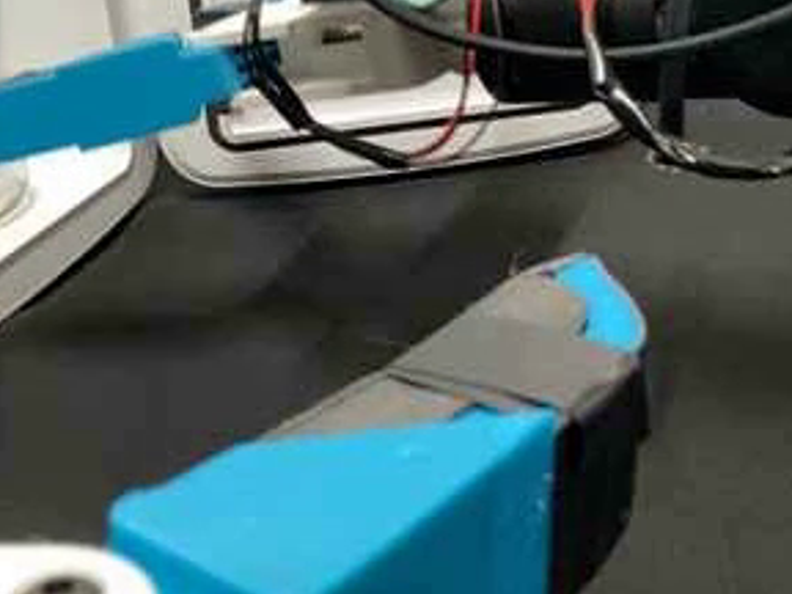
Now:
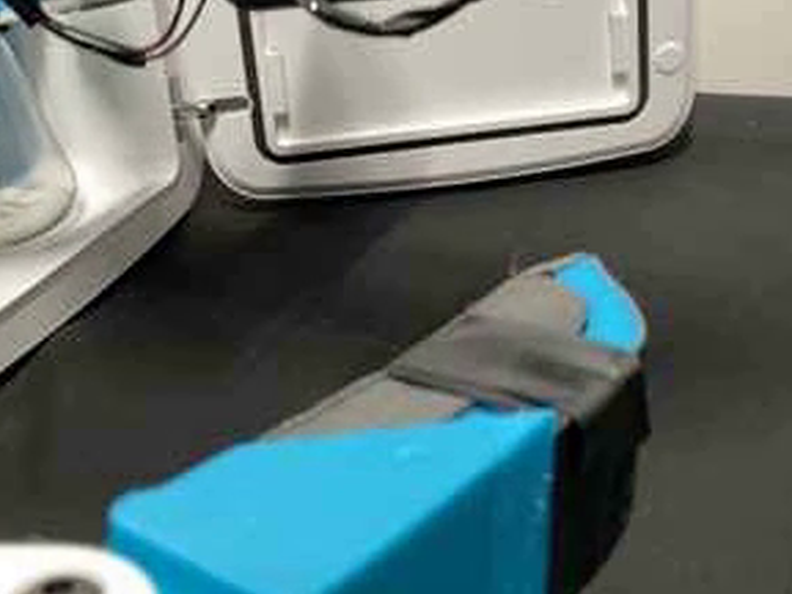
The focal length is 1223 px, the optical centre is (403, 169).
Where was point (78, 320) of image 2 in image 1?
[30, 307]
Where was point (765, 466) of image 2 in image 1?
[708, 443]
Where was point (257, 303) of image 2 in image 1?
[209, 291]
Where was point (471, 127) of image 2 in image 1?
[425, 115]
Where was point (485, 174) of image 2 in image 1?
[439, 161]
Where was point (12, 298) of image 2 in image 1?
out of view
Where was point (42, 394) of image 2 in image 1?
out of view
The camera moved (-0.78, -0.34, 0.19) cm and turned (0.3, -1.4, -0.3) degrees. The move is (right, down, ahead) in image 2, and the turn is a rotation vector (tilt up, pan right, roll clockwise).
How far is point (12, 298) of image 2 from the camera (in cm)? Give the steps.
Same point in image 1: out of view, so can't triangulate
Depth ≈ 50.3 cm
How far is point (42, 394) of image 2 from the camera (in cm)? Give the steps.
Same point in image 1: out of view, so can't triangulate
Depth ≈ 48.5 cm
